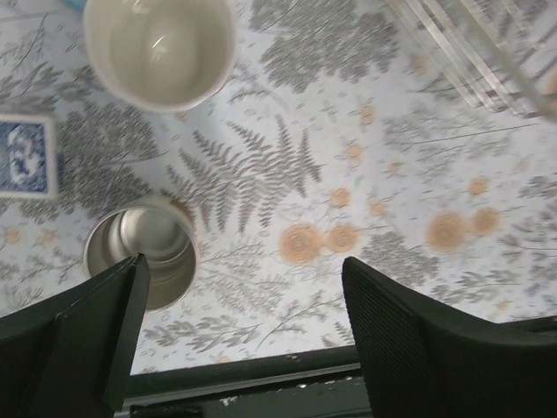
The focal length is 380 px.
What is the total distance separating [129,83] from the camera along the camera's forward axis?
0.203 metres

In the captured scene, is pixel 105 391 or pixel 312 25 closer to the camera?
pixel 105 391

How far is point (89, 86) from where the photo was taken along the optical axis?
0.965 feet

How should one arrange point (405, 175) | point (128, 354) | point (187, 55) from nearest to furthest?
point (128, 354), point (187, 55), point (405, 175)

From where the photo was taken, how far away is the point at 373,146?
35.1cm

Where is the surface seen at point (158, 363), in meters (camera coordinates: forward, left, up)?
(0.356, 0.118, -0.150)

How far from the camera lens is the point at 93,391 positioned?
9.3 centimetres

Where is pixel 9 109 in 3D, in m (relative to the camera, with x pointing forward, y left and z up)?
(0.286, 0.217, 0.080)

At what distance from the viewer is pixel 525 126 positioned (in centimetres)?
37.6

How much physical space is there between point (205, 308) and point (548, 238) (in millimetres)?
358

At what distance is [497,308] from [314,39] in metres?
0.334

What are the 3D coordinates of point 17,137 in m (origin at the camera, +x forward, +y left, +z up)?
(0.275, 0.202, 0.056)

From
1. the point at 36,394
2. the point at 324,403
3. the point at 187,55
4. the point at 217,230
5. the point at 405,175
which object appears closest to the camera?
the point at 36,394

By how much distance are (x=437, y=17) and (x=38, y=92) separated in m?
0.341

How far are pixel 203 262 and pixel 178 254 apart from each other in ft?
0.081

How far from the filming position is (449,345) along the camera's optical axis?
0.072m

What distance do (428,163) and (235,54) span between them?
23.2 centimetres

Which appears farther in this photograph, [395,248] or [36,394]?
[395,248]

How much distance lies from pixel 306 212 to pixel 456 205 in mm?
150

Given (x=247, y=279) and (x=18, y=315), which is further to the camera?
(x=247, y=279)

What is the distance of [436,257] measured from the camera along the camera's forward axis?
38.8 cm

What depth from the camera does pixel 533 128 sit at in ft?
1.239

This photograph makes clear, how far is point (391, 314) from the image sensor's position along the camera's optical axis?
0.327 feet
